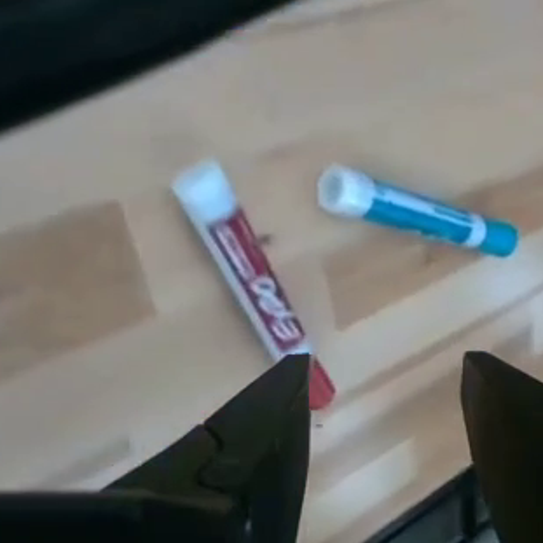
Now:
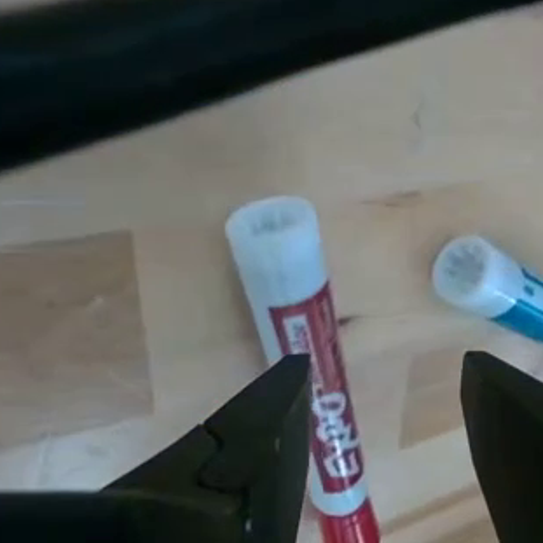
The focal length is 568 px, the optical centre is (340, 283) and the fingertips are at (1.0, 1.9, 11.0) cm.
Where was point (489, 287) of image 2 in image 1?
[348, 193]
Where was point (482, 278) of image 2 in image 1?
[343, 189]
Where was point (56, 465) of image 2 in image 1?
[100, 358]
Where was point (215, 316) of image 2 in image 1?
[180, 245]
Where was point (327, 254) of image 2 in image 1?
[235, 190]
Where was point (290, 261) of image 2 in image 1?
[210, 193]
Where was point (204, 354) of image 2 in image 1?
[180, 272]
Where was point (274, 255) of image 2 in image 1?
[200, 192]
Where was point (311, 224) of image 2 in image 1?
[217, 173]
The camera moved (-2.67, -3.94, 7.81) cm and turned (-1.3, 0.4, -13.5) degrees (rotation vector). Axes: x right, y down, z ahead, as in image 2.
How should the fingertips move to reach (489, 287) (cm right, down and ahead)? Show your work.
Match in image 1: (348, 193)
Lens distortion: small
Corrected for the turn = (348, 193) rotated by (1.3, -0.4, 13.5) degrees = (366, 184)
Shift in x = 366 − 489 = -123 px
Pixels from centre = 366 − 340 = 26 px
Depth = (focal length × move right − pixels from centre × move ahead) / shift = (568 × (-2.67) − 26 × 7.81) / (-123) = (-1516.56 − 203.06) / (-123) = -1719.62 / (-123) = 14.0 cm
Right of the camera = (x − centre x) × depth / focal length = (489 − 340) × 14.0 / 568 = 3.7 cm
Down from the camera = (y − centre y) × depth / focal length = (287 − 283) × 14.0 / 568 = 0.1 cm
Offset = (right, down, depth) − fingertips = (3.7, 0.1, 14.0) − (1.0, 1.9, 11.0) = (2.7, -1.8, 3.0) cm
Would the fingertips close on that exact spot? no
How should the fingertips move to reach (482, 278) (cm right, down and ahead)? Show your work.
Match in image 1: (343, 189)
Lens distortion: small
Corrected for the turn = (343, 189) rotated by (1.3, -0.4, 13.5) degrees = (363, 179)
Shift in x = 363 − 482 = -119 px
Pixels from centre = 363 − 340 = 23 px
Depth = (focal length × move right − pixels from centre × move ahead) / shift = (568 × (-2.67) − 23 × 7.81) / (-119) = (-1516.56 − 179.63) / (-119) = -1696.19 / (-119) = 14.3 cm
Right of the camera = (x − centre x) × depth / focal length = (482 − 340) × 14.3 / 568 = 3.6 cm
Down from the camera = (y − centre y) × depth / focal length = (278 − 283) × 14.3 / 568 = -0.1 cm
Offset = (right, down, depth) − fingertips = (3.6, -0.1, 14.3) − (1.0, 1.9, 11.0) = (2.6, -2.0, 3.3) cm
Would the fingertips close on that exact spot? no
